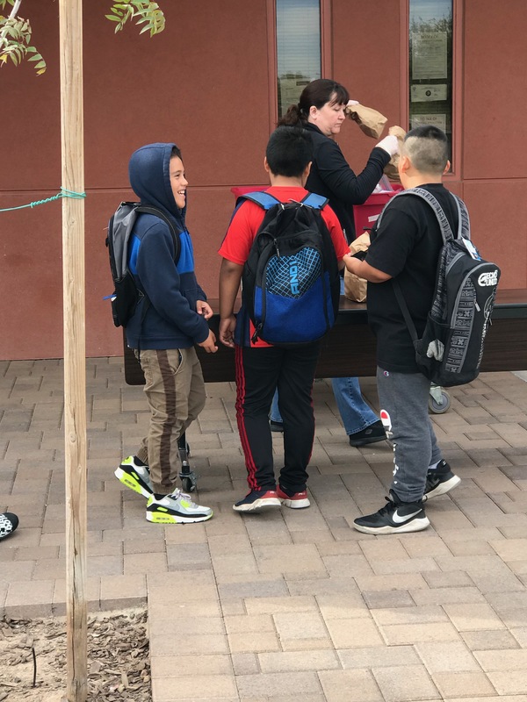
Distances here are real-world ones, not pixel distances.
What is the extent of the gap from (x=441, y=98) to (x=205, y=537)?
196 inches

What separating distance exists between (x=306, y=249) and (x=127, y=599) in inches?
66.2

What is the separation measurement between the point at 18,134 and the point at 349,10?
9.09 feet

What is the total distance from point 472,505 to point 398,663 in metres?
1.64

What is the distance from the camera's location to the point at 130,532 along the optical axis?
4.66 metres

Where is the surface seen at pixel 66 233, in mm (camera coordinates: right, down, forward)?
(-603, -359, 3092)

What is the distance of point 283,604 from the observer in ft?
12.8

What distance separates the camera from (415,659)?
3451 millimetres

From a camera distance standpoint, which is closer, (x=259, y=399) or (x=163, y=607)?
(x=163, y=607)

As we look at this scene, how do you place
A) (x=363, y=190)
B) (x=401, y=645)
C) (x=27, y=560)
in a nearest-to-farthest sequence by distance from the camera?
(x=401, y=645)
(x=27, y=560)
(x=363, y=190)

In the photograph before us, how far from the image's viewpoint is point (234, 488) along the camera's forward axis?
521 cm

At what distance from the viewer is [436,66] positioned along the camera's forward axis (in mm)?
8180

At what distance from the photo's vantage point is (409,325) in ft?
14.4

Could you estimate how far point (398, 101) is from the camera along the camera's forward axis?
8109 mm

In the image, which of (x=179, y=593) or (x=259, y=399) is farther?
(x=259, y=399)

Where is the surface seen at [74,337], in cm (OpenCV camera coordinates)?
(-59, -4, 314)

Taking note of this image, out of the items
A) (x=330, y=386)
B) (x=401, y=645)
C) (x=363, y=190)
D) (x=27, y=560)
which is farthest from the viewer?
(x=330, y=386)

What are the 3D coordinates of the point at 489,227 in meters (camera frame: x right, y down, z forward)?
(1.85, -1.01, 8.29)

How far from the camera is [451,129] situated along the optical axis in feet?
27.1

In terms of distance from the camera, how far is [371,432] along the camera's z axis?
5.87 metres

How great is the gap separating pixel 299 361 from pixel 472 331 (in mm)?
892

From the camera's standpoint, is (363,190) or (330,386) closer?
(363,190)

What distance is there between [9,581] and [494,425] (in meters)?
3.30
